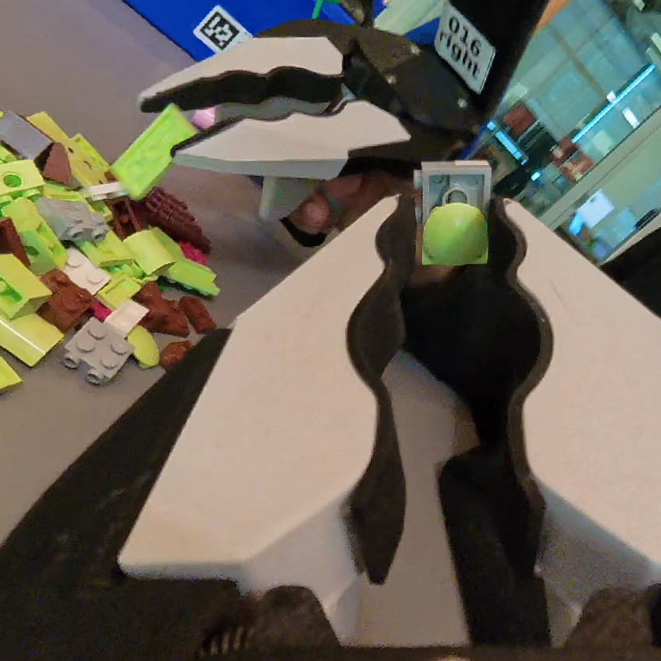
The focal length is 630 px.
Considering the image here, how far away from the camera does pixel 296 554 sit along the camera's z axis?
70mm

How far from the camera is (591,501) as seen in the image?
0.067 m

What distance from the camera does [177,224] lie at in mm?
293

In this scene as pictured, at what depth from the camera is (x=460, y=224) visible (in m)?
0.139

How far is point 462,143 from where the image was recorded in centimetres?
29.5

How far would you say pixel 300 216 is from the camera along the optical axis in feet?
1.069

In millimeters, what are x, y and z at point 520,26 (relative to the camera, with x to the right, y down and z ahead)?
(88, -140, 265)

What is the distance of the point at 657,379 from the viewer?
0.262ft

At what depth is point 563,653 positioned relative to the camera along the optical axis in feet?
0.175

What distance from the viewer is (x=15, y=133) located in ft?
0.769
